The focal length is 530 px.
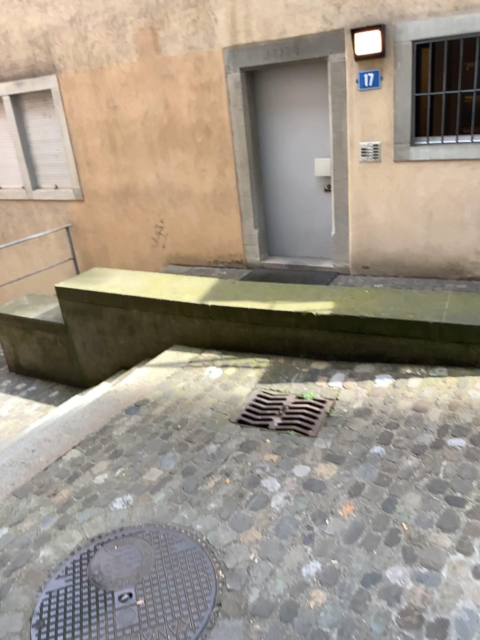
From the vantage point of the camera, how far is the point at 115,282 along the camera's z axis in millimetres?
4340

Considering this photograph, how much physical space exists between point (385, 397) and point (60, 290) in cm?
286

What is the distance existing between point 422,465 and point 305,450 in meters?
0.57

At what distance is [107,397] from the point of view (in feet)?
11.1

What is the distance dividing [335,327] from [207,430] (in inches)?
42.0

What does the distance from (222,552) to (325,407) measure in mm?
1147

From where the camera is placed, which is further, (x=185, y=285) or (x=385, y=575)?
(x=185, y=285)

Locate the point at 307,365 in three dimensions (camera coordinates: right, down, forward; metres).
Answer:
(0.45, 0.34, 3.52)

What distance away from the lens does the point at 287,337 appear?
3.58m

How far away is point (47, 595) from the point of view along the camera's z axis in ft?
6.70

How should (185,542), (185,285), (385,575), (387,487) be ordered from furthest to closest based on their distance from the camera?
(185,285) → (387,487) → (185,542) → (385,575)

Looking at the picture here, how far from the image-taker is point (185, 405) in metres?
3.24

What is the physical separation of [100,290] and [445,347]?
259 centimetres

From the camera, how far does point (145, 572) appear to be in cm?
209

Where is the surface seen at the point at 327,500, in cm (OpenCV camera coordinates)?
(39, 82, 234)

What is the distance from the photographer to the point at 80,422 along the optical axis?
3.12 metres

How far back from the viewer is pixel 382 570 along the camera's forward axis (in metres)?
1.96

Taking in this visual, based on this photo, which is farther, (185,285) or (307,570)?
(185,285)

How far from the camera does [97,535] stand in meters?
2.31

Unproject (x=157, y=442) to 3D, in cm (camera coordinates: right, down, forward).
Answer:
(-44, 70, 289)

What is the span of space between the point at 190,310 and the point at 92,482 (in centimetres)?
156

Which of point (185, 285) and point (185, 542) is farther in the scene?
point (185, 285)

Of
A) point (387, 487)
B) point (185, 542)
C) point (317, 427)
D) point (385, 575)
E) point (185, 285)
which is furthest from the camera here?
point (185, 285)
